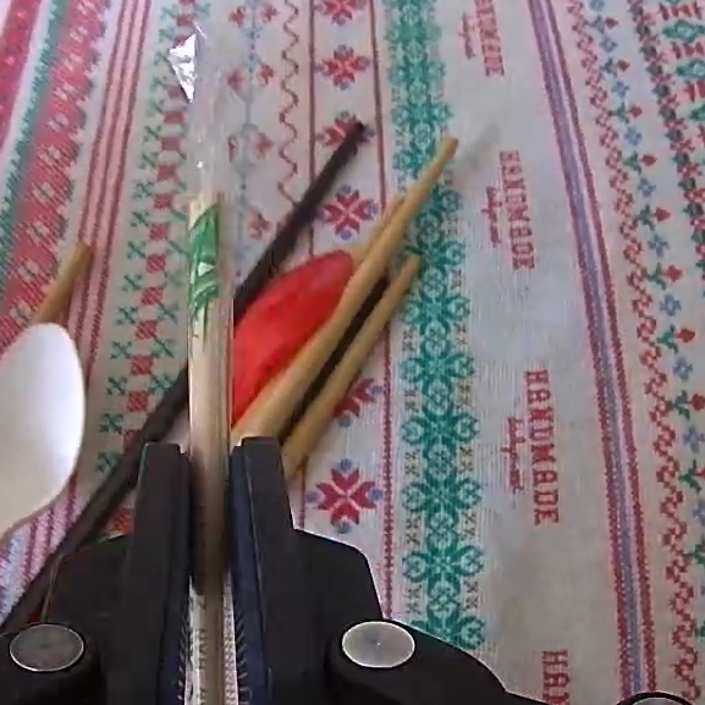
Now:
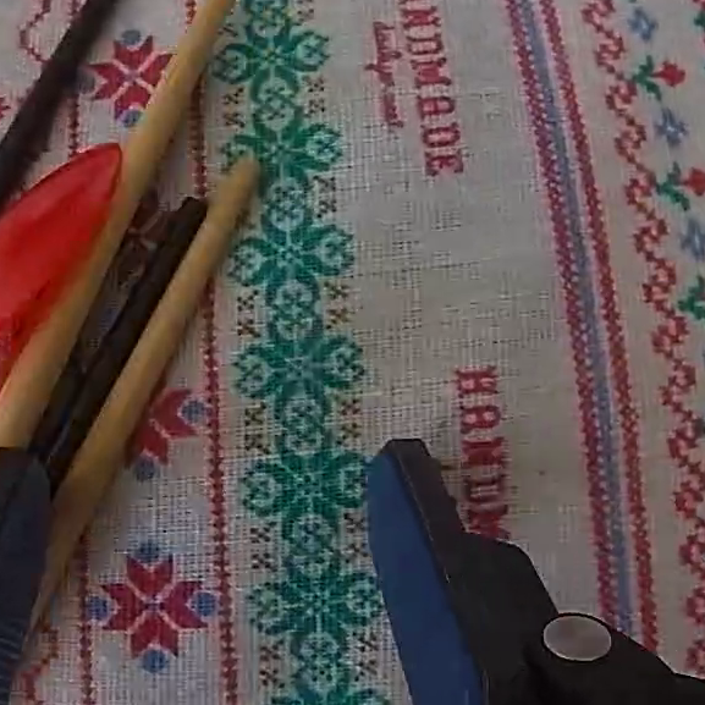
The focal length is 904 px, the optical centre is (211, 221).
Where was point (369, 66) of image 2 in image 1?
[483, 210]
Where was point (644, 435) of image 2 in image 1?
[634, 410]
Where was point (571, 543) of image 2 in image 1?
[590, 467]
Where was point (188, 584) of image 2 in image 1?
[367, 484]
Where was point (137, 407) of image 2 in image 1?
[344, 385]
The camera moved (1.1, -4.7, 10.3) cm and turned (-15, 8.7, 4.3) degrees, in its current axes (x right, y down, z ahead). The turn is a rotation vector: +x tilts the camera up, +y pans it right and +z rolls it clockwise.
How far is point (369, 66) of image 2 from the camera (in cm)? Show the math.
Match in image 1: (483, 210)
Lens distortion: too large to triangulate
Depth by eye: about 14.5 cm
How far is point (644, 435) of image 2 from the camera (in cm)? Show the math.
Match in image 1: (634, 410)
Lens distortion: too large to triangulate
Depth by eye: about 11.9 cm
